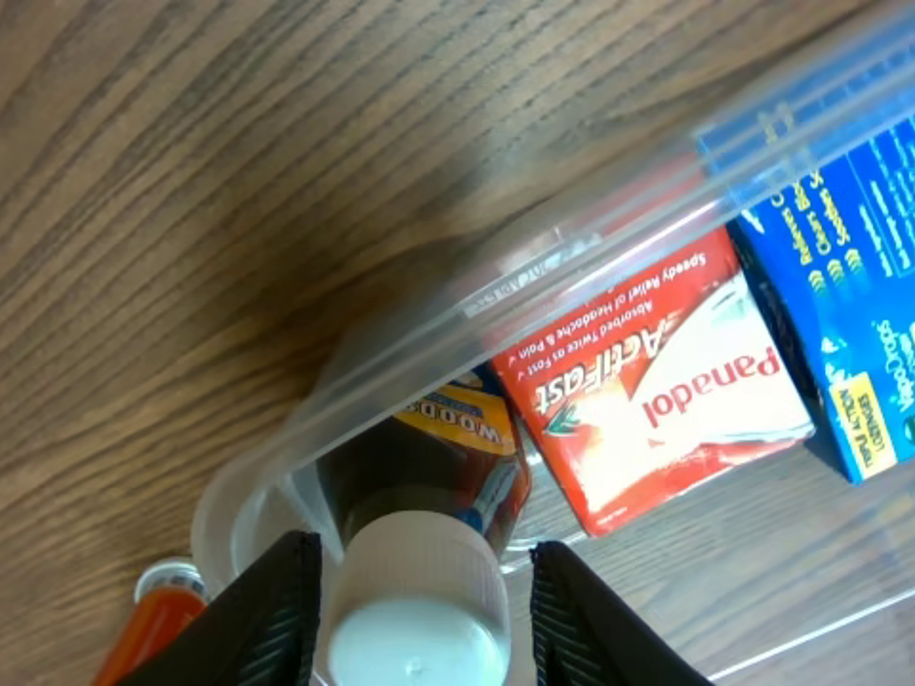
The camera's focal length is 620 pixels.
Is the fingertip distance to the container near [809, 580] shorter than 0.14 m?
Nope
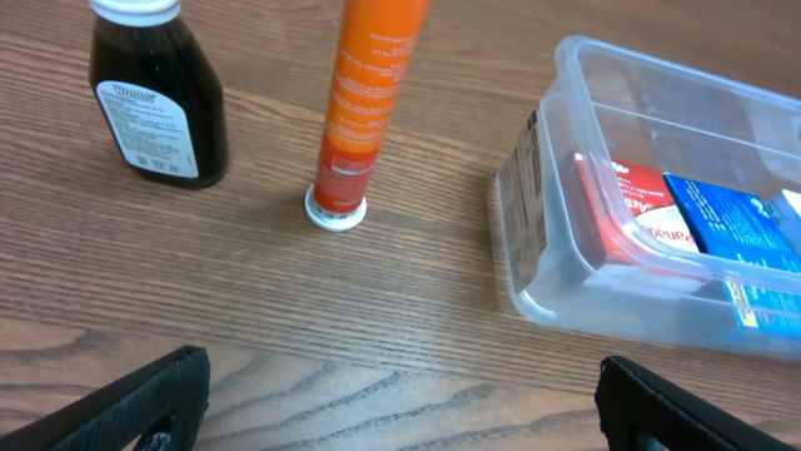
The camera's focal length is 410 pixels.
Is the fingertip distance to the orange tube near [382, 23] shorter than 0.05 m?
Nope
